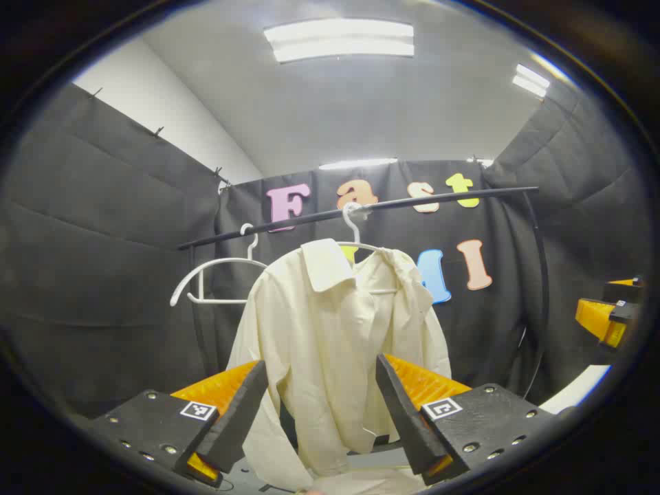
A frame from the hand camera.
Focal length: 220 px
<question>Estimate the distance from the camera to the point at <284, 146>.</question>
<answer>roughly 2.484 m</answer>
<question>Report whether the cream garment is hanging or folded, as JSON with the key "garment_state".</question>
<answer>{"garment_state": "hanging"}</answer>
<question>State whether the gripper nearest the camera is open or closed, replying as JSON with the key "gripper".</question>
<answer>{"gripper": "open"}</answer>
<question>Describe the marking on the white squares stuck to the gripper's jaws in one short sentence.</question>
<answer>The white squares carry a black, code-like marker pattern.</answer>
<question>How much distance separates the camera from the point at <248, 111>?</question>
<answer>roughly 1.869 m</answer>
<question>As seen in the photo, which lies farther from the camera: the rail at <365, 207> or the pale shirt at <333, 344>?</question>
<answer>the rail</answer>
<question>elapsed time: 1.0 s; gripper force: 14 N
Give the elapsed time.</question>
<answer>1.0 s</answer>
